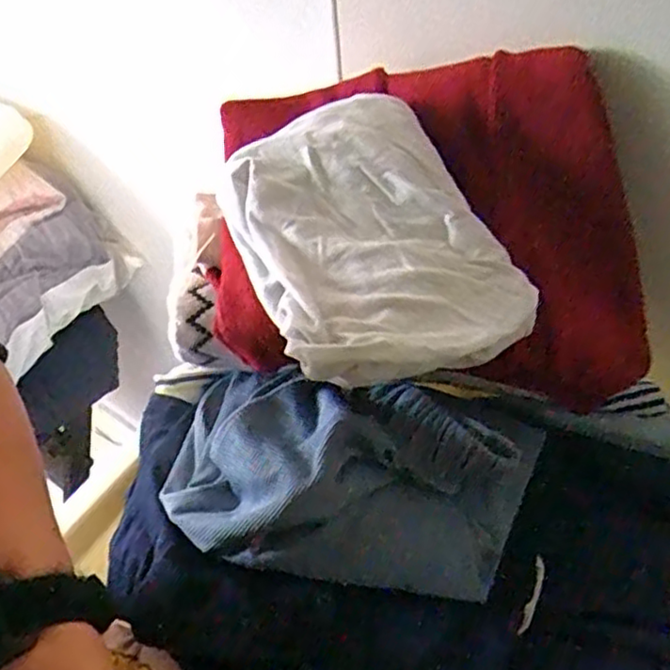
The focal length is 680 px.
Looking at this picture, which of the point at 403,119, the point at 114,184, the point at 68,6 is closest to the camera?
the point at 403,119

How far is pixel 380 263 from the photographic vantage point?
1.186 feet

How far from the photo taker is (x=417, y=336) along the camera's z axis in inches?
12.84

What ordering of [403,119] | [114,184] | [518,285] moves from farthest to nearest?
[114,184] → [403,119] → [518,285]

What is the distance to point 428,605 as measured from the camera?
0.38m

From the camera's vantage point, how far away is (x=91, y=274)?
39.14 inches

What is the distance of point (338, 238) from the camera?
37.2 cm

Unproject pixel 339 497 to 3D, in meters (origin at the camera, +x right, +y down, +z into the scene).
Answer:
(0.002, 0.092, 0.387)

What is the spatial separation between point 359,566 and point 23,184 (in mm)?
791

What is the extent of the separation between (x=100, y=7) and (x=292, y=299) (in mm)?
661

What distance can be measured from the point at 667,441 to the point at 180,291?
327 millimetres

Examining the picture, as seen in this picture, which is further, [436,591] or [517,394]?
[517,394]

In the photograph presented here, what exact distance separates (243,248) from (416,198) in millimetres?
102

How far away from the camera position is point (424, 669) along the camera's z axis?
1.218 ft

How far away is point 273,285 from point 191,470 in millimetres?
142

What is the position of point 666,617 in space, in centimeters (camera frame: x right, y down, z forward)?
(18.0, 15.4, 37.2)

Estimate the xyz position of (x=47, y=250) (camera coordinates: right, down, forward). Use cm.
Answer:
(-40.0, -11.7, 95.3)

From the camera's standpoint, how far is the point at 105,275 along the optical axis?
1.01m

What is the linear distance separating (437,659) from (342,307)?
199 millimetres

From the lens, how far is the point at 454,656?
37.2cm

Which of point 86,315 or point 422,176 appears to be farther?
point 86,315

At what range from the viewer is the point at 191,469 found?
43.4 cm

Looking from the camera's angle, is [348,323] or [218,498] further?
[218,498]
